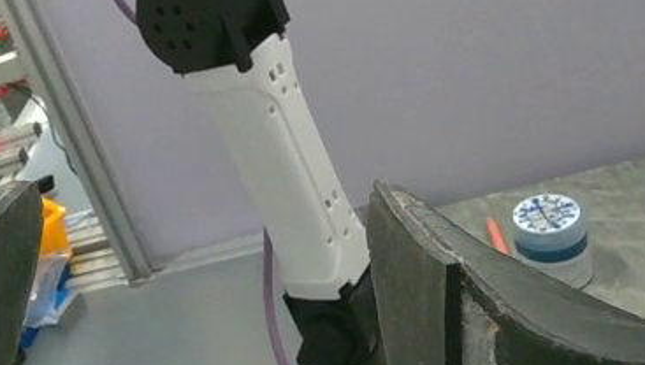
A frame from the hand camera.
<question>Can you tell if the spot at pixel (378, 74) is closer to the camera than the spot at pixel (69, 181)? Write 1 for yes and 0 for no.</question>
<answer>1</answer>
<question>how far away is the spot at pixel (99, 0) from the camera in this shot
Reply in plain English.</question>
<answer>Its depth is about 30.2 in.</answer>
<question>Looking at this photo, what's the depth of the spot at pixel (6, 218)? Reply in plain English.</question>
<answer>Roughly 4.8 in from the viewpoint.</answer>
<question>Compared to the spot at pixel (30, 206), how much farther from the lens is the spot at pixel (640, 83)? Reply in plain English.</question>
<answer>28.3 in.</answer>
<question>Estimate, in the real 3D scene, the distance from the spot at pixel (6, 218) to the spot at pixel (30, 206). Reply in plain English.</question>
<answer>0.6 in or so.</answer>
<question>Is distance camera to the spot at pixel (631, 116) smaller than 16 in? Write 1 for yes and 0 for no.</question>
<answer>0</answer>
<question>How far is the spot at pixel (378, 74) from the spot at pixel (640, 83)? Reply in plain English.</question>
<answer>Straight line: 11.1 in.</answer>
